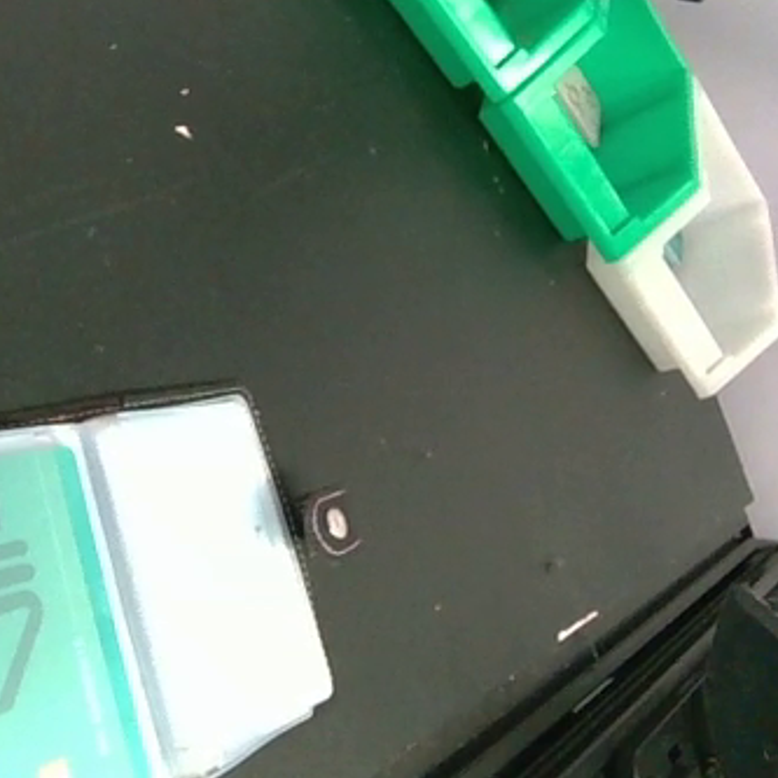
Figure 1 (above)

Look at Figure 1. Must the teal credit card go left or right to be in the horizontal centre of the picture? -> Right.
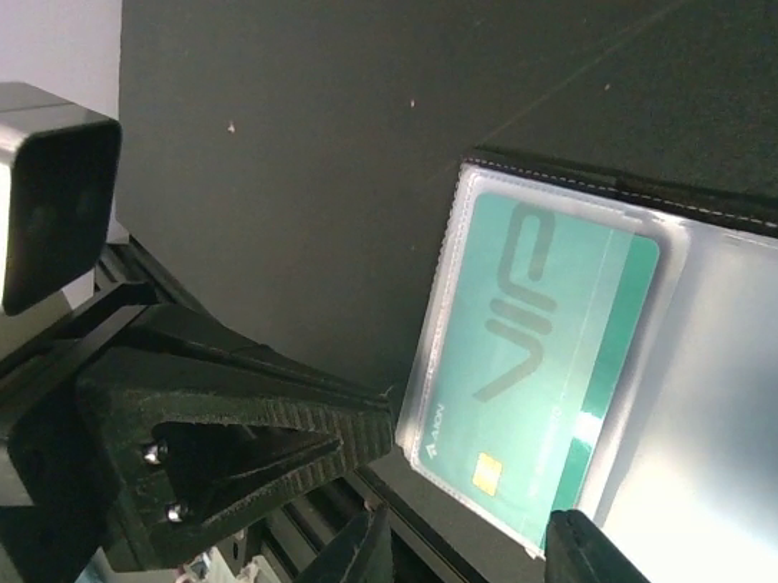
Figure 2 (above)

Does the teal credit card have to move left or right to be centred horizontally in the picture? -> Left.
